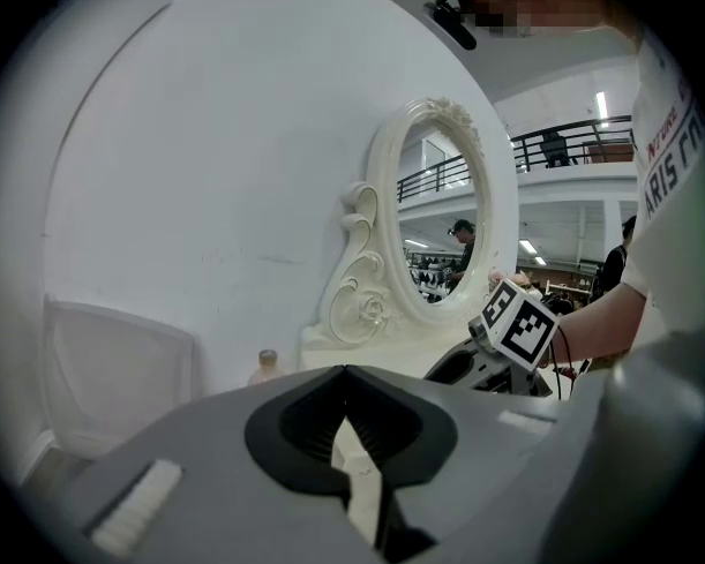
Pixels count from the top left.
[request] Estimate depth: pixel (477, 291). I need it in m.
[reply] 0.525 m.
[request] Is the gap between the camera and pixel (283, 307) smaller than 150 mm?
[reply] No.
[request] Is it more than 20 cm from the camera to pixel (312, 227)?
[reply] Yes.
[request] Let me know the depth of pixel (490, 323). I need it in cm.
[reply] 16.9 cm.
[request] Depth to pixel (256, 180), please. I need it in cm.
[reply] 26.2 cm.
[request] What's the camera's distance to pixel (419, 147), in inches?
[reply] 15.9 in.
